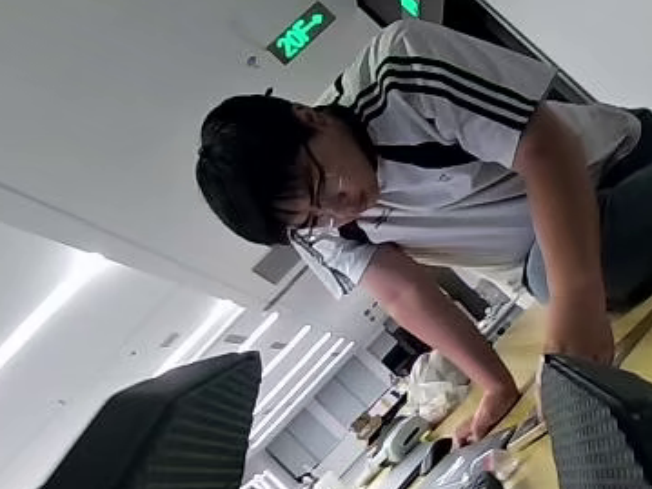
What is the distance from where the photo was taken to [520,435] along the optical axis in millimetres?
703

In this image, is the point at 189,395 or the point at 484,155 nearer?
the point at 189,395

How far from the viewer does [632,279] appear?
752mm

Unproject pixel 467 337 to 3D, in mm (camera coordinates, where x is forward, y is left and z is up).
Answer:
(984, -261, -169)

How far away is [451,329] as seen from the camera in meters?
0.990

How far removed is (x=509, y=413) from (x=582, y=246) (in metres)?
0.357

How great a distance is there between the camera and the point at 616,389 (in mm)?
68

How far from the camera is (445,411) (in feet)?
5.072

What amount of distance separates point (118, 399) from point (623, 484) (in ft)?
0.215

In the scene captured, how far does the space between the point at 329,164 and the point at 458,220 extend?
0.271m

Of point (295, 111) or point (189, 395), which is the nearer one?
point (189, 395)

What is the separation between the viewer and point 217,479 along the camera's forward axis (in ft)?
0.263

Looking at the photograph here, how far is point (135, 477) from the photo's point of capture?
61mm

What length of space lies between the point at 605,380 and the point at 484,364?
0.946 metres

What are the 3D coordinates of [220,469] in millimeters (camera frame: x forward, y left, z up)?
(82, 16, -34)

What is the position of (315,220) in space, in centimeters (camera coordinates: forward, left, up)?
(90.4, 1.6, 3.6)

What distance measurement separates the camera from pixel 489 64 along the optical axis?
849 mm

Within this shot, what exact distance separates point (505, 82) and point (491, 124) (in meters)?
0.063

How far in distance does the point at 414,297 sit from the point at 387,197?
7.44 inches

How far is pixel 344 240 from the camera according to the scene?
3.485 ft
